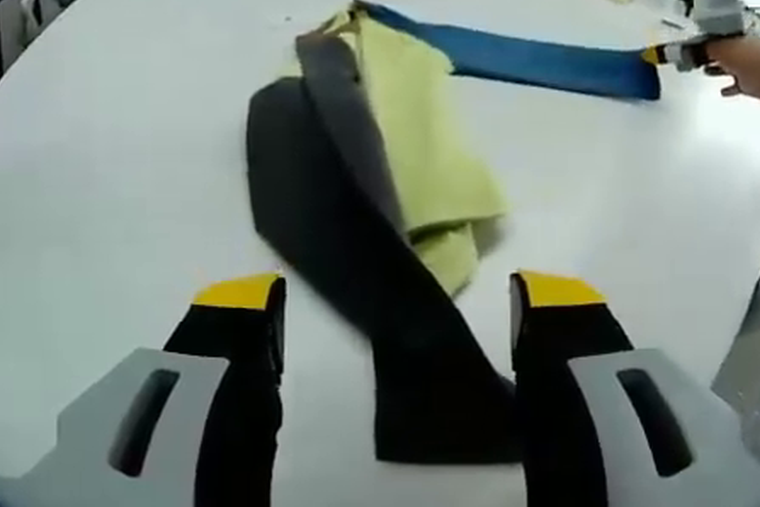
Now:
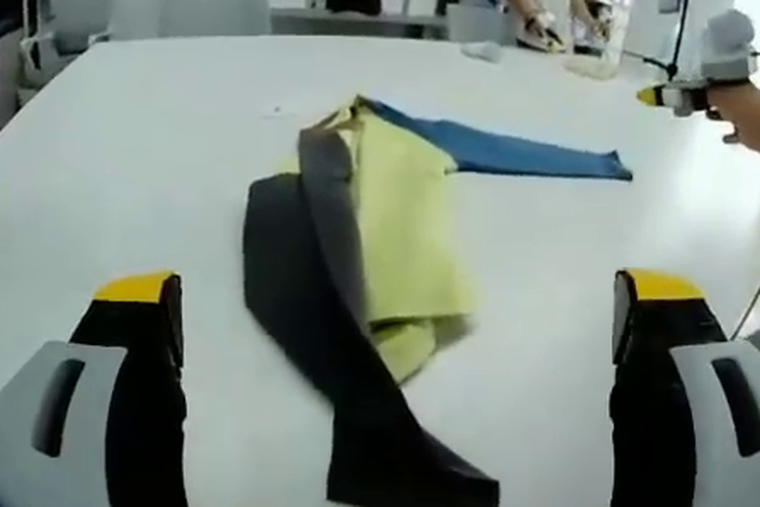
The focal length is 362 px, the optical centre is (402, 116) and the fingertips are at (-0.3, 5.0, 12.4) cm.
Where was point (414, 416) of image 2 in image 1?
[473, 336]
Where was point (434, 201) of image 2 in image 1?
[444, 100]
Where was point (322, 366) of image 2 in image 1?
[351, 295]
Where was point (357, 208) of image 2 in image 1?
[372, 107]
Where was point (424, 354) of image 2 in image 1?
[470, 263]
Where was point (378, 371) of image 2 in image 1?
[429, 289]
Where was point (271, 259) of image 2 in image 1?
[280, 171]
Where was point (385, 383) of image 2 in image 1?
[438, 302]
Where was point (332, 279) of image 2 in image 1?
[359, 185]
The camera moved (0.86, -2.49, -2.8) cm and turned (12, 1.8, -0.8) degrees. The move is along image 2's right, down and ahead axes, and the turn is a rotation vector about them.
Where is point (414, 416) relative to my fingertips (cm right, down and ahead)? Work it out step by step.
In image 1: (473, 336)
Lens distortion: too large to triangulate
Estimated depth ~ 15.3 cm
Right of the camera ~ 0.7 cm
Down from the camera ~ 17.0 cm
From the fingertips = (right, down, depth) - fingertips = (0.7, 17.0, 15.3) - (-0.3, 5.0, 12.4) = (1.0, 12.0, 2.9) cm
Between the fingers? no
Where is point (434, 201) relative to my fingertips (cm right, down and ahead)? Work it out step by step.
In image 1: (444, 100)
Lens distortion: too large to triangulate
Estimated depth ~ 35.3 cm
Right of the camera = (x - centre x) * depth / focal length = (434 - 402) * 35.3 / 362 = 3.1 cm
Down from the camera = (y - centre y) * depth / focal length = (201 - 116) * 35.3 / 362 = 8.3 cm
From the fingertips = (right, down, depth) - fingertips = (3.1, 8.3, 35.3) - (-0.3, 5.0, 12.4) = (3.4, 3.3, 22.9) cm
Between the fingers? no
